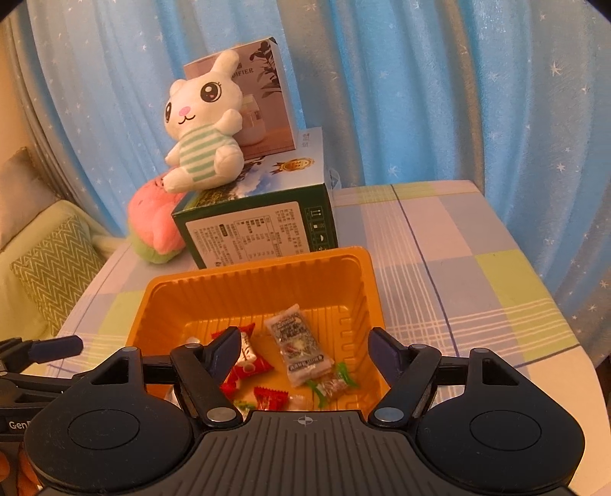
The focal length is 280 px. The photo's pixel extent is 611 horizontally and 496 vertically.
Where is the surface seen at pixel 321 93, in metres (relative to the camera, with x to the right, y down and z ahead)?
(0.029, -0.311, 0.453)

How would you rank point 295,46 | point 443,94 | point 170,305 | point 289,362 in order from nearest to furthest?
point 289,362, point 170,305, point 295,46, point 443,94

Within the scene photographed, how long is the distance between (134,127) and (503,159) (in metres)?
1.028

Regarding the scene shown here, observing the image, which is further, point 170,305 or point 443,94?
point 443,94

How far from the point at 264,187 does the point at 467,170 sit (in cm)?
42.1

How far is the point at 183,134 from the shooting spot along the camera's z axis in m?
0.313

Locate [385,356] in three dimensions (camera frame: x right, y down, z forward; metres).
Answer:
(0.033, 0.038, 0.109)

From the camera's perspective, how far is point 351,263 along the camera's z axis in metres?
0.287

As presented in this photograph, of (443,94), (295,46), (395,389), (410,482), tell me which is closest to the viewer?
(410,482)

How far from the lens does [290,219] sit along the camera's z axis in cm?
33.5

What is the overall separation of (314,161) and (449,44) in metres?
0.334

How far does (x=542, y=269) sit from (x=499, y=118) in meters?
0.411

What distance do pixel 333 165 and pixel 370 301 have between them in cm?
38.0

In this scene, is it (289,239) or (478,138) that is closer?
(289,239)

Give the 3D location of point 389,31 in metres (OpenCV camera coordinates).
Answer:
(0.167, -0.465, 0.411)

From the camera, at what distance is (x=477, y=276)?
319 millimetres

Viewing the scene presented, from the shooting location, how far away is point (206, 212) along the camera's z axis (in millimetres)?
334

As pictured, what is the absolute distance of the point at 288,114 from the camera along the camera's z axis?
1.264 feet

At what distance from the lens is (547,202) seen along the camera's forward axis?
465 millimetres

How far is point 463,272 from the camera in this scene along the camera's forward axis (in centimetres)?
32.9

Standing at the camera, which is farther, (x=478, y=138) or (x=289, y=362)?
(x=478, y=138)

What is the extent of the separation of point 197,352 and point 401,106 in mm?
622

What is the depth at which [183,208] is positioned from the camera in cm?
33.9
